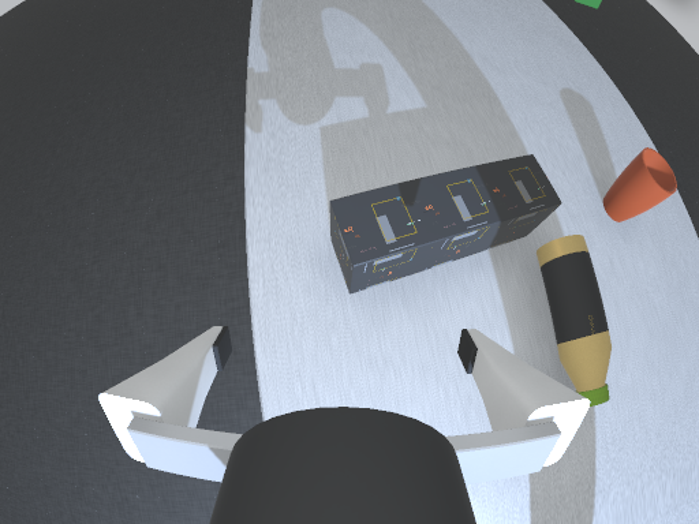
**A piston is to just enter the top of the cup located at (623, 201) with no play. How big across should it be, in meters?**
0.050

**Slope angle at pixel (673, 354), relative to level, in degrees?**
0

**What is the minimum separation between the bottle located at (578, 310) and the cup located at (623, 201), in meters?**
0.089

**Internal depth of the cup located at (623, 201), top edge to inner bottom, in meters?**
0.081

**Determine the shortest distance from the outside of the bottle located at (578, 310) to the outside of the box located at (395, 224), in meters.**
0.019

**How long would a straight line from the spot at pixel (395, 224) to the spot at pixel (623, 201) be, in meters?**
0.265

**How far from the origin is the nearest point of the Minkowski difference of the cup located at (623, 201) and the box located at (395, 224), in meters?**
0.119

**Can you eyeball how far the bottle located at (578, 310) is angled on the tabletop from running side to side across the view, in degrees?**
85

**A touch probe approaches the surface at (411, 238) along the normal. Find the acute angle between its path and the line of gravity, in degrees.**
0

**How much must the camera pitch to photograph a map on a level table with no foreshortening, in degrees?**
21

